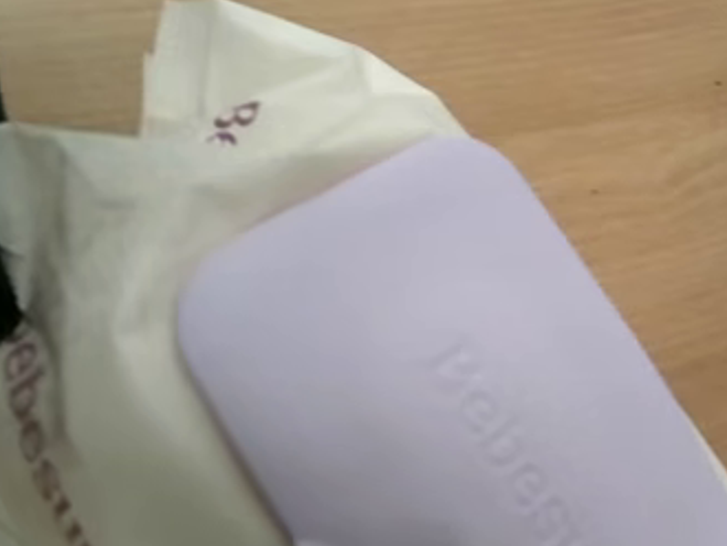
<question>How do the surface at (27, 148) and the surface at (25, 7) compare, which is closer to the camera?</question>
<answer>the surface at (27, 148)</answer>
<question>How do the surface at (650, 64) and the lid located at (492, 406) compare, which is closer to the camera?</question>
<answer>the lid located at (492, 406)</answer>
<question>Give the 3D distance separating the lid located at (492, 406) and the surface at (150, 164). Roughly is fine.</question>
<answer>7 centimetres</answer>
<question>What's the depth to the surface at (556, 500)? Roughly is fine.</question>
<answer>14 centimetres</answer>
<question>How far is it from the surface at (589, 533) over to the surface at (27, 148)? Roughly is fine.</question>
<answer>11 centimetres</answer>
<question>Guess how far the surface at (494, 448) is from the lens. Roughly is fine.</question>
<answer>14 centimetres</answer>
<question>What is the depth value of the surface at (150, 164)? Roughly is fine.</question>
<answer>13 centimetres</answer>
